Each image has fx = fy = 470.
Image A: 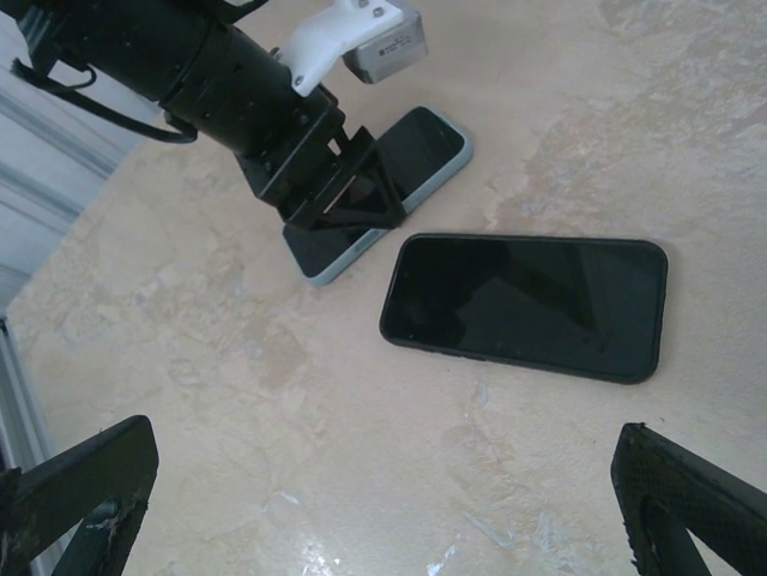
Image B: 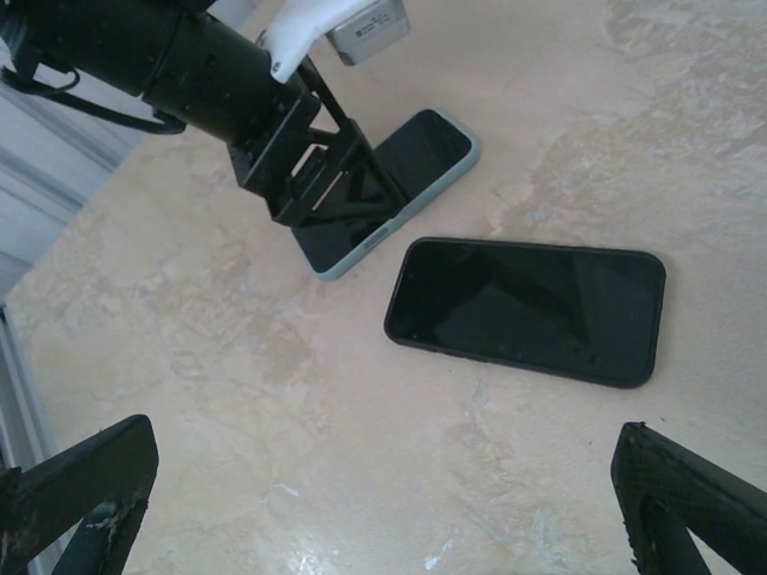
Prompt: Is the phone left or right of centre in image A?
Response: right

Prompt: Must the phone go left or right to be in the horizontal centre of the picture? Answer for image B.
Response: left

